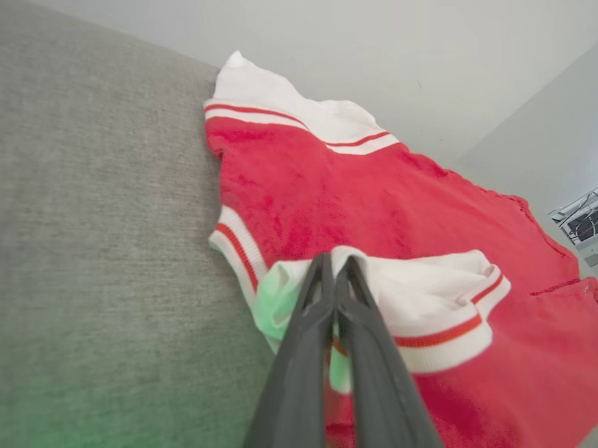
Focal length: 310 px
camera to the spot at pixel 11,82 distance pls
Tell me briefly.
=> Estimated at 15.4 cm.
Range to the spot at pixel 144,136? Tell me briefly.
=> Looks like 17.0 cm.
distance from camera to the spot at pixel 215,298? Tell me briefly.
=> 13.0 cm.
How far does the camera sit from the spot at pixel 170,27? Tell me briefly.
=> Roughly 30.9 cm.
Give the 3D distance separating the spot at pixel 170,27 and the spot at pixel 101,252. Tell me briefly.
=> Estimated: 28.5 cm.
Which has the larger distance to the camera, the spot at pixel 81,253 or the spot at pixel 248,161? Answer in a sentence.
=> The spot at pixel 248,161, it's more distant.
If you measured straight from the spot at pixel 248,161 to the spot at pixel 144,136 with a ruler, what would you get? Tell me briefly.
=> About 5.6 cm, straight-line.
